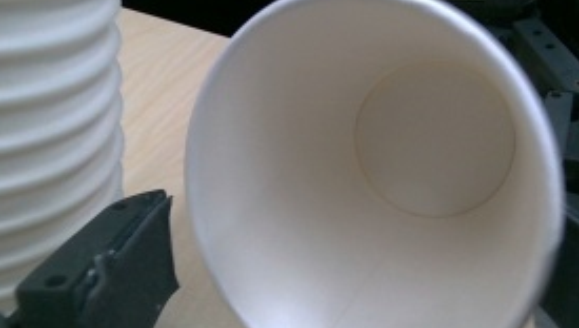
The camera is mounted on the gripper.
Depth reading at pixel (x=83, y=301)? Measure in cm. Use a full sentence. From where the picture was taken, pixel (x=83, y=301) is about 6.1 centimetres away.
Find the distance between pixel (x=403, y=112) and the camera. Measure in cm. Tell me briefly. The z-distance from the camera to pixel (x=403, y=112) is 11.1 centimetres.
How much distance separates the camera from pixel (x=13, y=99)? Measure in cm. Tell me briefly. Judging by eye, pixel (x=13, y=99) is 10.5 centimetres from the camera.
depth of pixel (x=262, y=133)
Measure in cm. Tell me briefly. The camera depth at pixel (x=262, y=133) is 9.9 centimetres.
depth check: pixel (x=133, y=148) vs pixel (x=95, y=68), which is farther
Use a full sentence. Of pixel (x=133, y=148) and pixel (x=95, y=68), the one sitting further away is pixel (x=133, y=148).
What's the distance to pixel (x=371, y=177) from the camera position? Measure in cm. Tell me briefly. From the lens, pixel (x=371, y=177) is about 12.6 centimetres away.
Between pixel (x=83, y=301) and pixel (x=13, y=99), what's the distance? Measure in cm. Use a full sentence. Pixel (x=13, y=99) lies at a distance from pixel (x=83, y=301) of about 6.5 centimetres.
